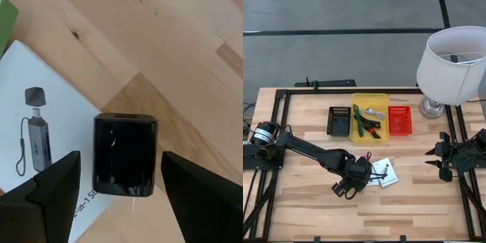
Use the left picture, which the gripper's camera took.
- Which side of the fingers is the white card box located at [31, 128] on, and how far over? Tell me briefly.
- 5.6 centimetres to the left.
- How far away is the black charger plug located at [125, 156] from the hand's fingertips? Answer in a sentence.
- I estimate 0.5 centimetres.
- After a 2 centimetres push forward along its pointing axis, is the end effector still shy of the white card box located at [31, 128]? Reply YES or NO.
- YES.
